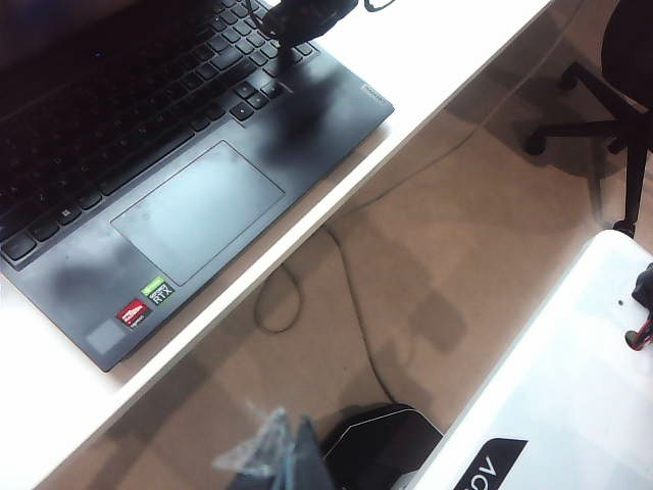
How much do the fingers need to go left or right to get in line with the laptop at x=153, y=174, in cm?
left 14.5 cm
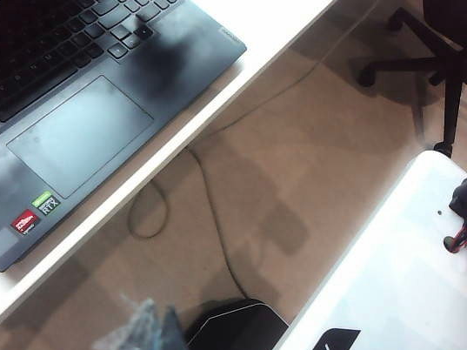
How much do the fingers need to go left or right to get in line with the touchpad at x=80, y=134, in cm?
left 10.6 cm
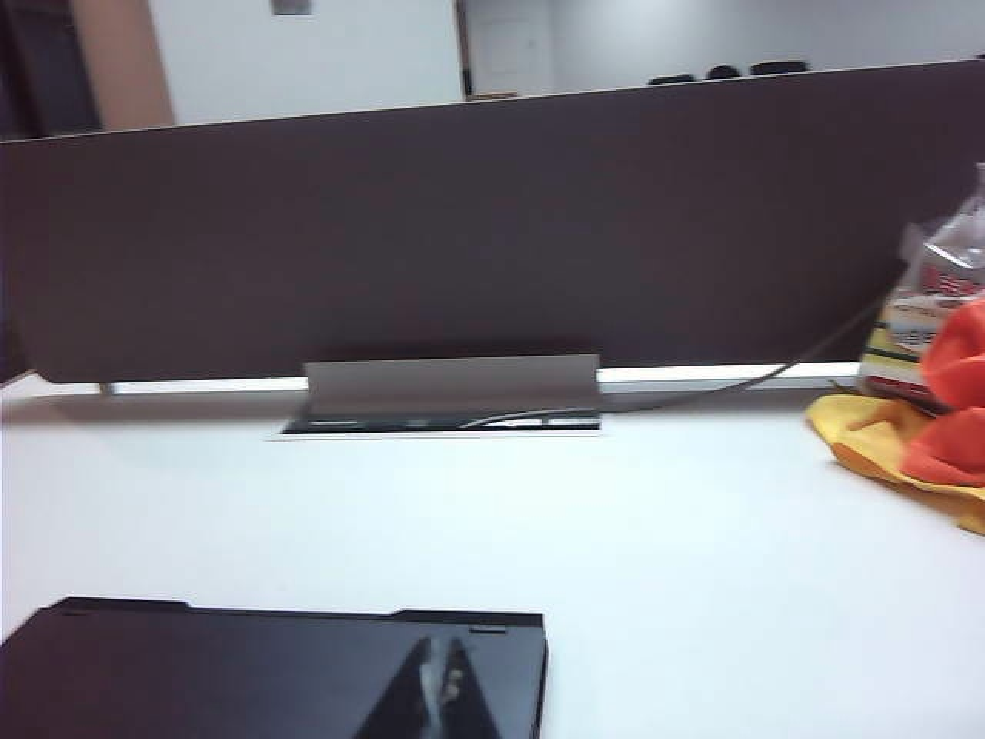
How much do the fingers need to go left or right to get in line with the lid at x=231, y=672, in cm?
left 16.1 cm
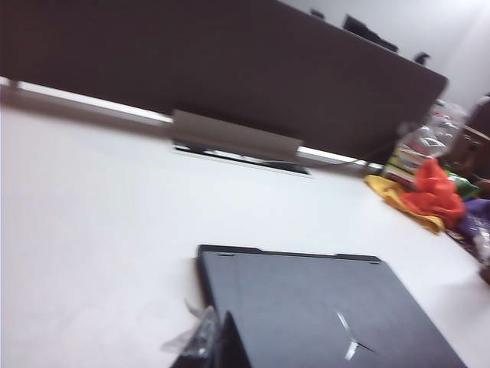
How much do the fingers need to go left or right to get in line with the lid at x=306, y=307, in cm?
right 8.2 cm
